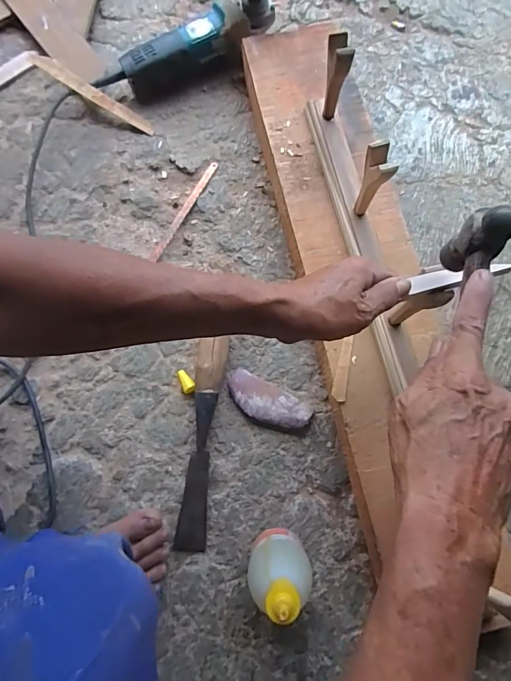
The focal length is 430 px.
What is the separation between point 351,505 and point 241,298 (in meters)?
0.349

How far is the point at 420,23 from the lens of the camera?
72.1 cm

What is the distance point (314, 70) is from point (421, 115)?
0.193 m

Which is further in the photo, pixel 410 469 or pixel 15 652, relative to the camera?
pixel 410 469

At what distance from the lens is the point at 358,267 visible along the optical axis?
36.5 cm

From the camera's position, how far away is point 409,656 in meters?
0.209

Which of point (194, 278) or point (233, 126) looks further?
point (233, 126)

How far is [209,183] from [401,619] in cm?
59.8

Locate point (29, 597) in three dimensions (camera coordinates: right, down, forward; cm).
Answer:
(-8.7, 9.9, 17.1)

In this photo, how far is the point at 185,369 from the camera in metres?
0.585

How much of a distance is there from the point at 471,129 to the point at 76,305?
68.4 centimetres

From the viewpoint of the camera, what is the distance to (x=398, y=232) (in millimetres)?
554

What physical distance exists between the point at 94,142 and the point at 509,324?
2.242ft

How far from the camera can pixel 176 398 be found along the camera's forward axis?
0.578 m

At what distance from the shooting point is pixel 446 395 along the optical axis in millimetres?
260

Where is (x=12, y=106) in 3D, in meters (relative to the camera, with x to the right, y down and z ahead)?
(-0.385, -0.374, 0.694)

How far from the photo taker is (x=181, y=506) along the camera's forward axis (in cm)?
53.8

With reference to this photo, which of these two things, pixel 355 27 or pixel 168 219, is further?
pixel 355 27

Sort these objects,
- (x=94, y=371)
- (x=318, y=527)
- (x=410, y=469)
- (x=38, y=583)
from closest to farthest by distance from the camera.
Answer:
(x=38, y=583), (x=410, y=469), (x=318, y=527), (x=94, y=371)

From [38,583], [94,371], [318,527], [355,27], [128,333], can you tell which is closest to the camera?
[38,583]

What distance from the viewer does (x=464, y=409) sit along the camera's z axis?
25.3 centimetres

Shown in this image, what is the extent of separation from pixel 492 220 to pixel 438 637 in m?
0.257

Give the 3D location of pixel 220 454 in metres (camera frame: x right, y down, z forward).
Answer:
(-0.044, 0.148, 0.558)
